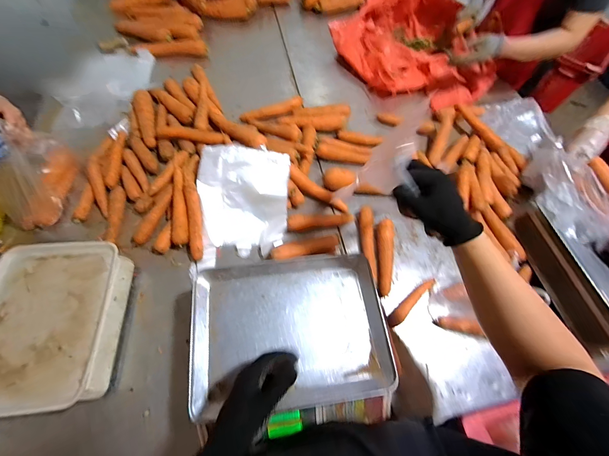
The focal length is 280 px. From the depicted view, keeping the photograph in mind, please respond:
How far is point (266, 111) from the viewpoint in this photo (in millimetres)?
865

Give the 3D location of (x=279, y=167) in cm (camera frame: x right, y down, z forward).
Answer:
(-6.1, -14.9, 67.9)

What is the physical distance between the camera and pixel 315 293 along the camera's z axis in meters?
0.515

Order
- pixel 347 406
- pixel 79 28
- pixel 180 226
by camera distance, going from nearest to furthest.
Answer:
pixel 347 406
pixel 180 226
pixel 79 28

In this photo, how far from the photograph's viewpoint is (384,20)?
1150mm

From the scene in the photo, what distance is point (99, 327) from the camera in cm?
51.2

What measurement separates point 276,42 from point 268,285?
0.993 meters

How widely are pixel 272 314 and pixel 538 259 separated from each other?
652mm

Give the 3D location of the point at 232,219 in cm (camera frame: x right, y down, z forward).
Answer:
(-18.0, -2.2, 68.7)

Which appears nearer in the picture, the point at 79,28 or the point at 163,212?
the point at 163,212

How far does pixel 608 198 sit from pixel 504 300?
47.7cm

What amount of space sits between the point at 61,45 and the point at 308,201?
1558 mm

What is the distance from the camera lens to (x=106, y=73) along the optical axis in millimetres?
908

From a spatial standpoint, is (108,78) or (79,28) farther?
(79,28)

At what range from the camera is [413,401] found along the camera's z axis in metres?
0.522

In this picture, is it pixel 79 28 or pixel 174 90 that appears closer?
pixel 174 90

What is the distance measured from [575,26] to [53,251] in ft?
4.841

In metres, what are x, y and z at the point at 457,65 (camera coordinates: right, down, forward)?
(0.530, -0.565, 0.962)

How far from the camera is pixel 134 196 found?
68.9cm

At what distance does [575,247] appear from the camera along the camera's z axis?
0.597 metres

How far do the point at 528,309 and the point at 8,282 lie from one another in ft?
2.793

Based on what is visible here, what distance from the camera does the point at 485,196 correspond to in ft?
2.348

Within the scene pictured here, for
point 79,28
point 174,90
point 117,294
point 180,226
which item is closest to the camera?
point 117,294
